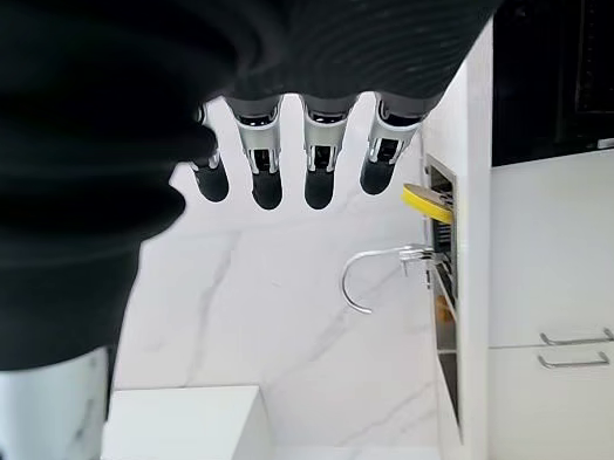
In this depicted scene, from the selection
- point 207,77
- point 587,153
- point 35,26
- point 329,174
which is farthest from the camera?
point 587,153

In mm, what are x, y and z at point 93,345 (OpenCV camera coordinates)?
(-42, 23, 70)

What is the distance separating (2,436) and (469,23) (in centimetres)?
12.0

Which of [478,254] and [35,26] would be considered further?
[478,254]

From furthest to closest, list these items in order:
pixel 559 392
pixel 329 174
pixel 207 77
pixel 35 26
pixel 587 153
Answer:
pixel 559 392
pixel 587 153
pixel 329 174
pixel 207 77
pixel 35 26

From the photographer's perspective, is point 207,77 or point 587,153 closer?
point 207,77

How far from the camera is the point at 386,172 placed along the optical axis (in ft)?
0.614

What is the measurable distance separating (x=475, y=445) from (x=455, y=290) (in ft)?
1.387

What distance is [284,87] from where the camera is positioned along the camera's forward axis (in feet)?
0.303

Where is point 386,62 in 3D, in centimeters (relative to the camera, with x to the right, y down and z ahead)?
(1.8, -3.8, 8.8)

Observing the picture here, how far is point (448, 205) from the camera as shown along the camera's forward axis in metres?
0.823

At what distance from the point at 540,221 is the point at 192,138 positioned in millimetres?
827

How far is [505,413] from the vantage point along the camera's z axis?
942 millimetres

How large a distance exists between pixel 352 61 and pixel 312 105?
0.154 ft

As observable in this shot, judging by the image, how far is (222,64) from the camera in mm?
62

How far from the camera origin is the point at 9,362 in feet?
0.198

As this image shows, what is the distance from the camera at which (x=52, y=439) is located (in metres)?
0.068

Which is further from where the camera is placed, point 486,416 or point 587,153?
point 486,416

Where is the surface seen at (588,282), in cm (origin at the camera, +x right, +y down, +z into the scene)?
(57.7, 11.0, 78.2)

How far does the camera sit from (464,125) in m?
0.696

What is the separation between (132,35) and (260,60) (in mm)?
33

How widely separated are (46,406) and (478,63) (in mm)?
724

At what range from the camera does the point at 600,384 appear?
0.872 metres
